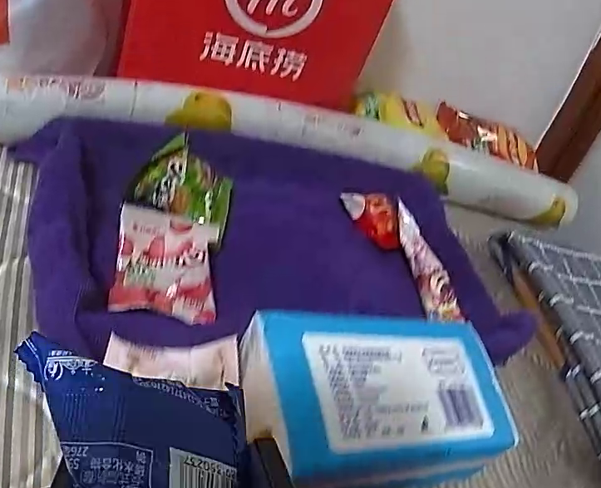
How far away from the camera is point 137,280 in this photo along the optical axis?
28.9 centimetres

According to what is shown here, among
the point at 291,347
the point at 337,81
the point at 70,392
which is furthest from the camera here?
the point at 337,81

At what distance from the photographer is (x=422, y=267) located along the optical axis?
0.41m

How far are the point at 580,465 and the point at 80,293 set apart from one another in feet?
1.38

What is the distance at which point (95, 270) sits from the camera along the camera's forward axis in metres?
0.30

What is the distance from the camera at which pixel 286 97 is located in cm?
47.9

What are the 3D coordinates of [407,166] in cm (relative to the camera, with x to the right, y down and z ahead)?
(11.1, -7.9, 50.9)

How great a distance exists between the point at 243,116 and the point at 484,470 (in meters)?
0.33

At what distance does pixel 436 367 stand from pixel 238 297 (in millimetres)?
137

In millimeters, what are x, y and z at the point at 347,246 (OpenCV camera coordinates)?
(39, 2, 429)

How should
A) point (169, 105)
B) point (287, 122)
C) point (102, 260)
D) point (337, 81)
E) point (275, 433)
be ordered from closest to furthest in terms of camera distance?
point (275, 433) → point (102, 260) → point (169, 105) → point (287, 122) → point (337, 81)

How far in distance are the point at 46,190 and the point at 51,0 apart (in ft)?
0.52

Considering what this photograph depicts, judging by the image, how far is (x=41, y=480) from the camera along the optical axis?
7.83 inches

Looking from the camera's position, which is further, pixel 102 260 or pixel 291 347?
pixel 102 260

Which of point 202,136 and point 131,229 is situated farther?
point 202,136

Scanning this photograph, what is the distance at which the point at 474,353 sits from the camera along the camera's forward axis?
305 mm

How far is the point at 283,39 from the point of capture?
436mm

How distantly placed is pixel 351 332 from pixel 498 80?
0.59 metres

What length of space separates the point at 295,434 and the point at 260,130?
28.4 centimetres

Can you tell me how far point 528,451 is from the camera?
0.35m

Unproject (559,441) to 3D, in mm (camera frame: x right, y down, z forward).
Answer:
(235, 154, 380)

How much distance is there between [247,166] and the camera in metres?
0.43

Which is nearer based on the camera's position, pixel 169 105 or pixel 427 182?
pixel 169 105
